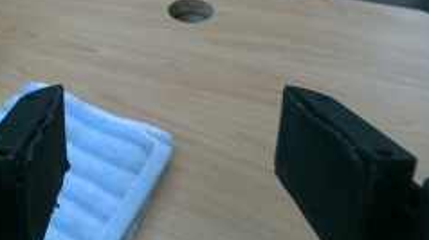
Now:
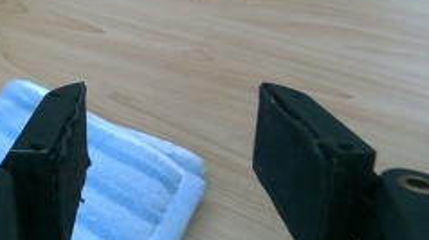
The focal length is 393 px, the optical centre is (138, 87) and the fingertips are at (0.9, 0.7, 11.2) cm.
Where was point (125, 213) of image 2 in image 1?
[113, 169]
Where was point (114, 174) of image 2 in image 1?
[106, 143]
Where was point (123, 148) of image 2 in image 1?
[113, 126]
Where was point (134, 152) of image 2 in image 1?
[120, 128]
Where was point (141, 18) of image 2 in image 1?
[125, 41]
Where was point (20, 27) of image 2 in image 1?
[30, 49]
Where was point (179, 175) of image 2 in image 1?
[153, 143]
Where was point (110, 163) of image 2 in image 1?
[104, 137]
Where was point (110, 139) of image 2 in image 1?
[103, 121]
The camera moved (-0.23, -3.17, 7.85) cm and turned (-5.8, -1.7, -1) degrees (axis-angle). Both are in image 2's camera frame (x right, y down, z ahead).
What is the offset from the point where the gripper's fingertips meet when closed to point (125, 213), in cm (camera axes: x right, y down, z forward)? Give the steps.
Match in image 1: (113, 169)
Lens distortion: small
With the camera's turn undone = (113, 169) rotated by (5.8, 1.7, 1) degrees = (124, 128)
Disparity in y = 128 - 213 = -85 px
Pixels from centre = 128 - 87 = 41 px
Depth = (focal length * move down - pixels from centre * move ahead) / disparity = (393 * (-3.17) - 41 * 7.85) / (-85) = (-1245.81 - 321.85) / (-85) = -1567.66 / (-85) = 18.4 cm
Right of the camera = (x - centre x) * depth / focal length = (125 - 138) * 18.4 / 393 = -0.6 cm
Down from the camera = (y - centre y) * depth / focal length = (213 - 87) * 18.4 / 393 = 5.9 cm
From the fingertips = (right, down, depth) - fingertips = (-0.6, 5.9, 18.4) - (0.9, 0.7, 11.2) = (-1.5, 5.2, 7.2) cm
Between the fingers? no
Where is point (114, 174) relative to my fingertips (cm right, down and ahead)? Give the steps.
Match in image 1: (106, 143)
Lens distortion: small
With the camera's turn undone = (106, 143) rotated by (5.8, 1.7, 1) degrees = (117, 102)
Disparity in y = 102 - 174 = -72 px
Pixels from centre = 102 - 87 = 15 px
Depth = (focal length * move down - pixels from centre * move ahead) / disparity = (393 * (-3.17) - 15 * 7.85) / (-72) = (-1245.81 - 117.75) / (-72) = -1363.56 / (-72) = 18.9 cm
Right of the camera = (x - centre x) * depth / focal length = (114 - 138) * 18.9 / 393 = -1.2 cm
Down from the camera = (y - centre y) * depth / focal length = (174 - 87) * 18.9 / 393 = 4.2 cm
From the fingertips = (right, down, depth) - fingertips = (-1.2, 4.2, 18.9) - (0.9, 0.7, 11.2) = (-2.1, 3.5, 7.7) cm
Between the fingers? no
